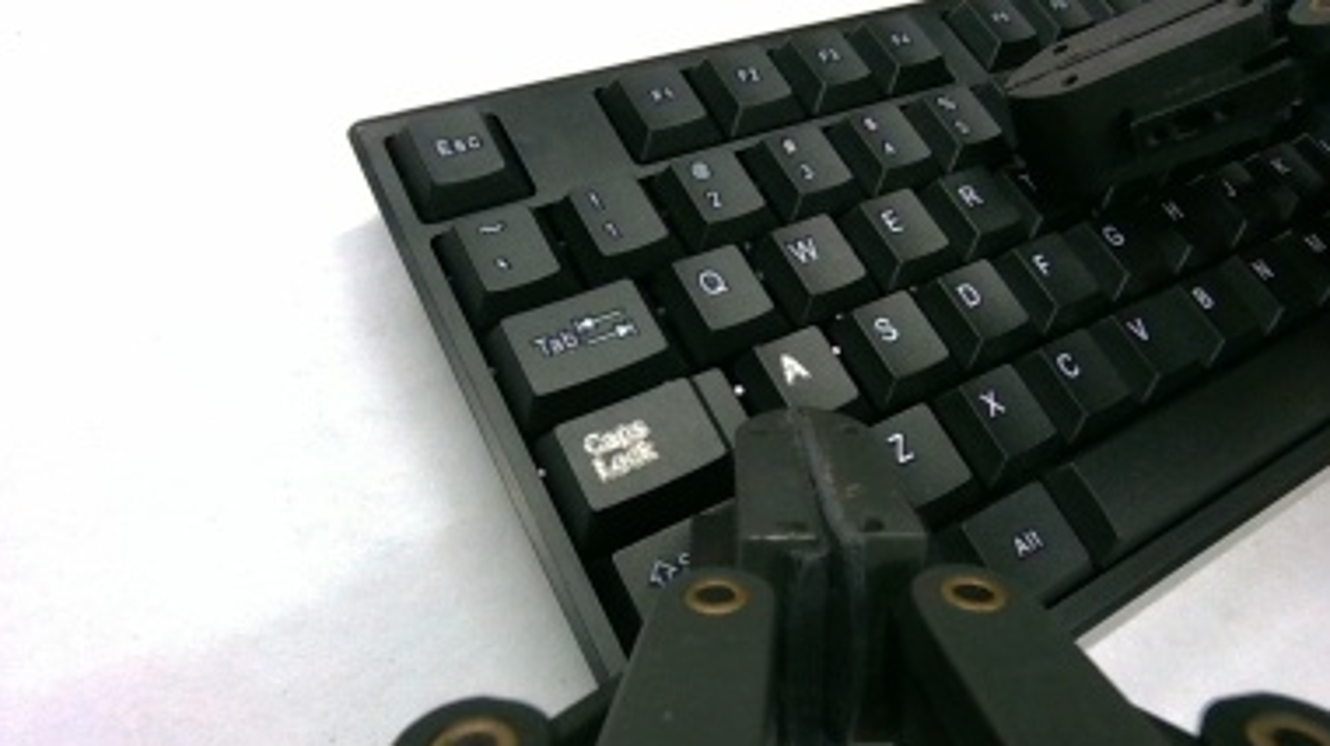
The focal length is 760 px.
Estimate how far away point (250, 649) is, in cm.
10.5
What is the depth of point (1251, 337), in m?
0.146
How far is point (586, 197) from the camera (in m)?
0.125
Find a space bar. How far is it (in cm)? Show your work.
Position in the image: (1135, 485)
Opposite edges: (1240, 364), (1291, 444)
Apparent size = √((1291 − 1240)² + (444 − 364)²) = 95 px
Physical size ≈ 1.7 cm
Depth = focal length × physical size ÷ apparent size = 760 × 1.7 ÷ 95 = 13.6 cm
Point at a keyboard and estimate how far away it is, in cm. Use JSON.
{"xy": [726, 232], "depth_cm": 13.0}
